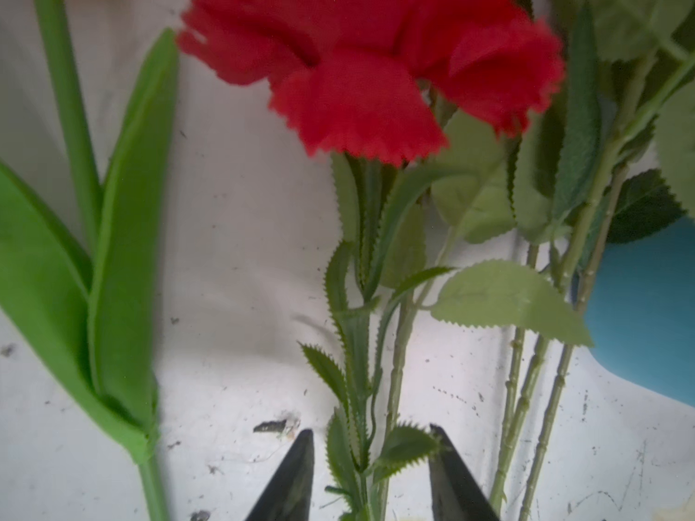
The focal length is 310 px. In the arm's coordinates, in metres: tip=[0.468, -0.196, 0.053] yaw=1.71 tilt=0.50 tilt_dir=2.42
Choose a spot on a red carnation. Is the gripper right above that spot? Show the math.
Red carnation: pixel (342, 112)
Spot straight below the gripper: (357, 421)
Error right in the image: about -0.017 m
Error up in the image: about 0.081 m
Image right, in the arm's axes = (cos(yaw), sin(yaw)) = (cos(1.71), sin(1.71)) = (-0.139, 0.990)
Image up, in the arm's axes = (-sin(yaw), cos(yaw)) = (-0.990, -0.139)
Move = error right * image right + error up * image up = -0.017 * (-0.139, 0.990) + 0.081 * (-0.990, -0.139) = (-0.078, -0.028) m
Goal = tip + move = (0.468, -0.196) + (-0.078, -0.028) = (0.390, -0.224) m
Distance to move = sqrt((-0.078)^2 + (-0.028)^2) = 0.083 m
Lined up (within 0.02 m)? 0.083 >= 0.02, so no
